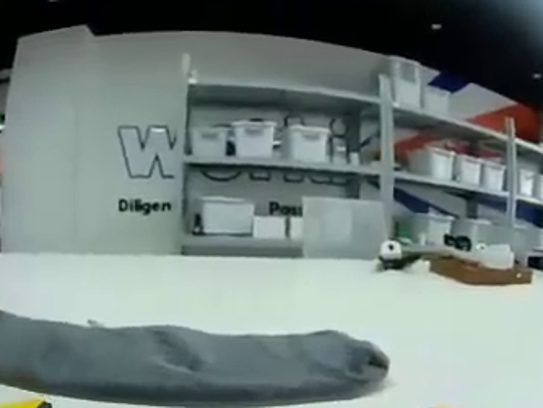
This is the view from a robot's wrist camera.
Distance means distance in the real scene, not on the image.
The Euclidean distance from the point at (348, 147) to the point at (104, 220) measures 2.273 meters.
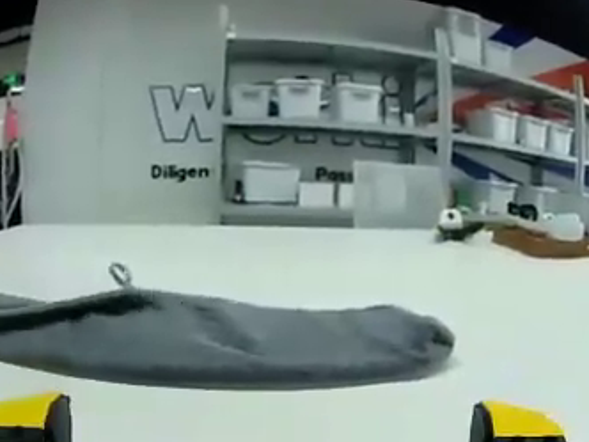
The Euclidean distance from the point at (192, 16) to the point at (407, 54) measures 1.705 meters.
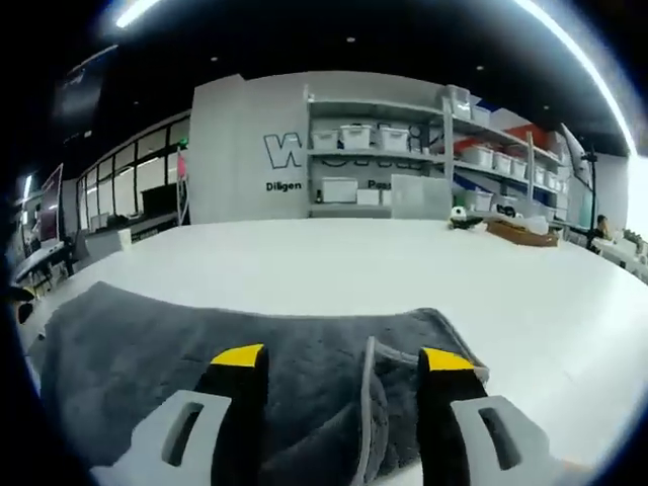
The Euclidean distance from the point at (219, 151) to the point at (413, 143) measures 2.570 meters.
